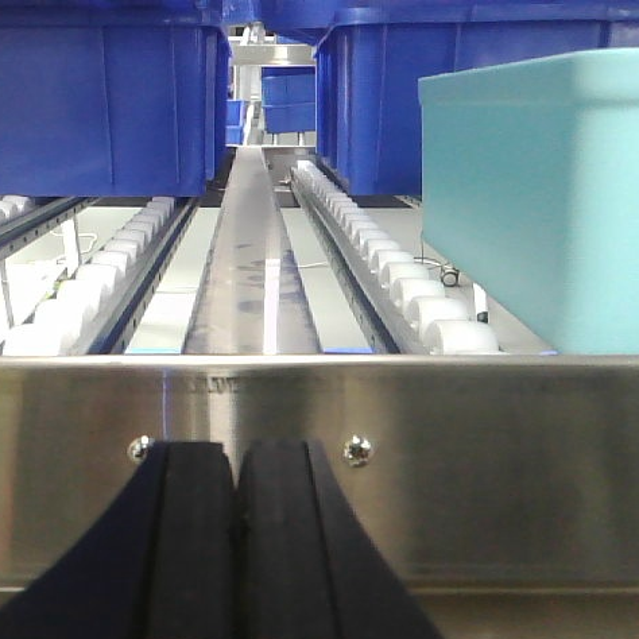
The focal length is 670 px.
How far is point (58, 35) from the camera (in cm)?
60.4
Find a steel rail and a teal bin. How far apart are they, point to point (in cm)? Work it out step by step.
Steel rail: at (510, 460), depth ≈ 19.1 cm
Teal bin: at (552, 204), depth ≈ 24.7 cm
Offset in the image plane ≈ 9.0 cm
Depth offset = 24.7 − 19.1 = 5.6 cm
Distance = √(offset in the image plane² + depth offset²) = √(9.0² + 5.6²) = 10.6 cm
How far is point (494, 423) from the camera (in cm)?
19.2
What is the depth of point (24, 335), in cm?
28.7
